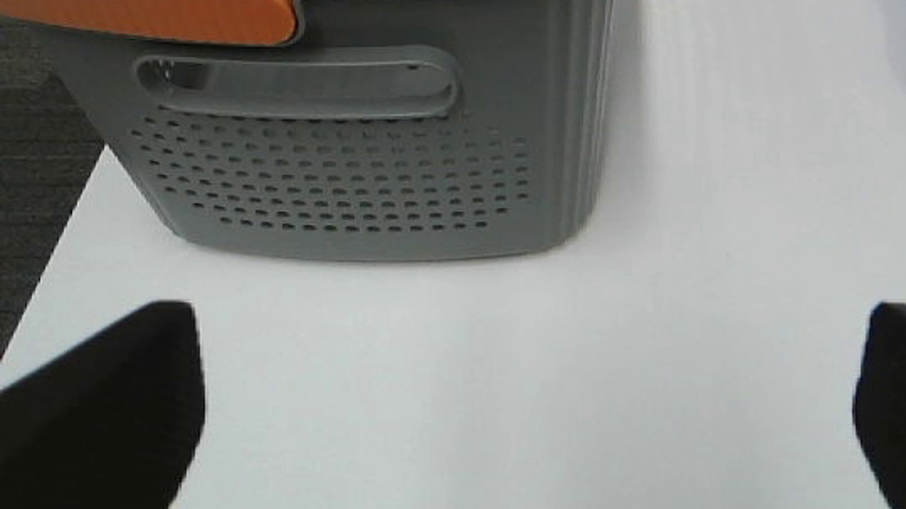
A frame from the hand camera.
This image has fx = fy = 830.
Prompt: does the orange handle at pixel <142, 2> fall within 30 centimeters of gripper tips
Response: yes

